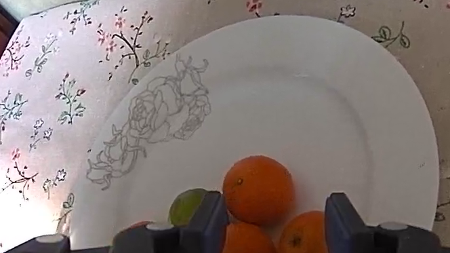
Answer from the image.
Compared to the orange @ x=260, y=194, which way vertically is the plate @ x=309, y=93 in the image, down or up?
up
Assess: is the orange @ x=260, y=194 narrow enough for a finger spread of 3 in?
yes
